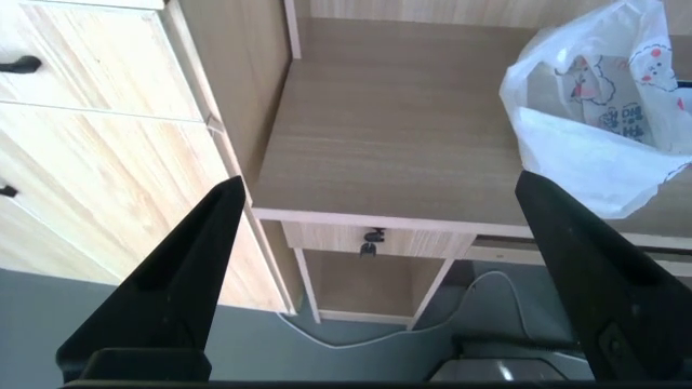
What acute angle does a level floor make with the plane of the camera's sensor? 35°
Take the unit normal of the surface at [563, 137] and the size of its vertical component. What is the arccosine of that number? 64°
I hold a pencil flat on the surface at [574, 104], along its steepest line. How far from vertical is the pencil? 84°
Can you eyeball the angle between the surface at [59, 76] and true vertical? 0°
